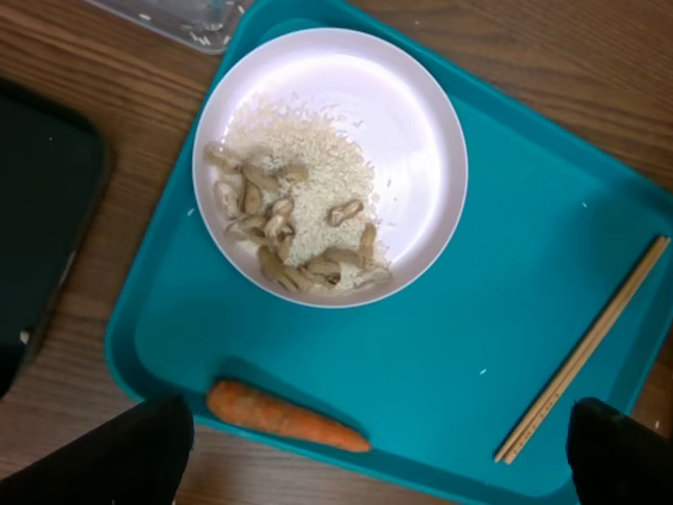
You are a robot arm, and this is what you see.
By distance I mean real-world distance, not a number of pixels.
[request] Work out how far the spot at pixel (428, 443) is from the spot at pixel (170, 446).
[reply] about 12.5 in
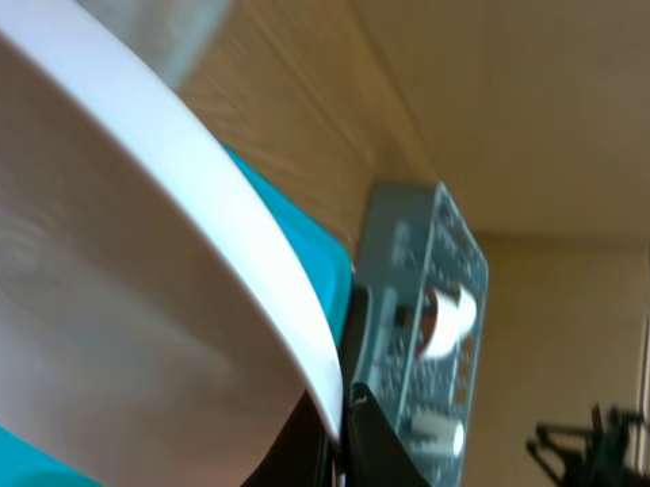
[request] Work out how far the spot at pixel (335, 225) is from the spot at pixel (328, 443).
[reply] about 20.0 in
